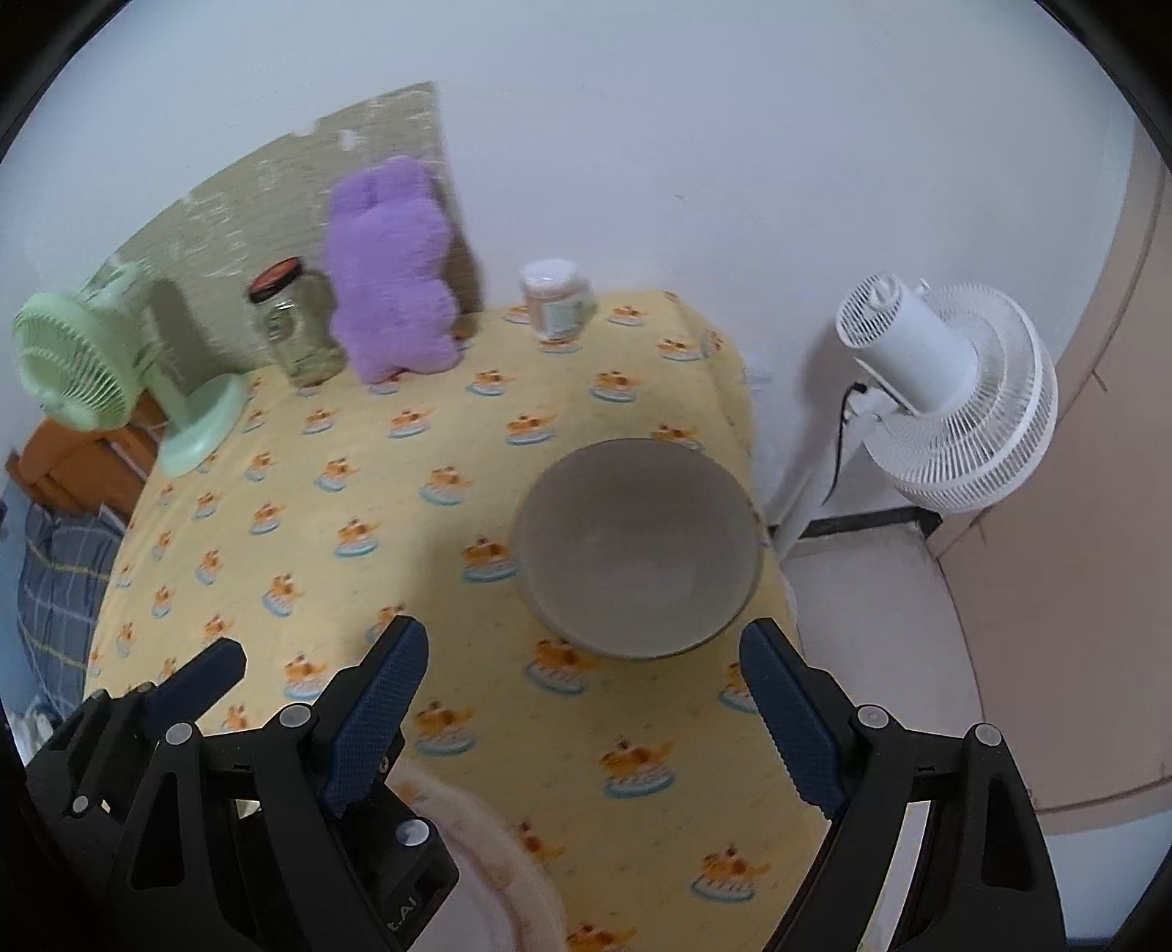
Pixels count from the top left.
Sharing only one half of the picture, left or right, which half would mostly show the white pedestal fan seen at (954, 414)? right
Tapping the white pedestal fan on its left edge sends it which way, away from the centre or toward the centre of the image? away from the centre
